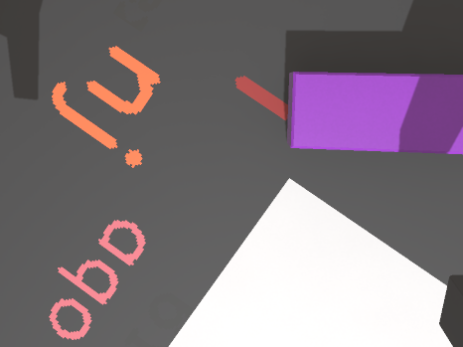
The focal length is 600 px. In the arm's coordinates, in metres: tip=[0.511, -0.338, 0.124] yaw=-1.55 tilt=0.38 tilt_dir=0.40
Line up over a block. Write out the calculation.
Block: at (380, 112)
Where the gripper would land: (220, 233)
Error right in the picture ≈ 0.045 m
Error up in the picture ≈ 0.039 m
Picture right, in the arm's axes = (cos(yaw), sin(yaw)) = (cos(-1.55), sin(-1.55)) = (0.021, -1.000)
Picture up, in the arm's axes = (-sin(yaw), cos(yaw)) = (1.000, 0.021)
Move = error right × picture right + error up × picture up = 0.045 × (0.021, -1.000) + 0.039 × (1.000, 0.021) = (0.040, -0.044) m
Goal = tip + move = (0.511, -0.338) + (0.040, -0.044) = (0.551, -0.382) m
Distance to move = √(0.040² + (-0.044)²) = 0.059 m
Lined up before moving (within 0.02 m)? 0.059 ≥ 0.02, so no
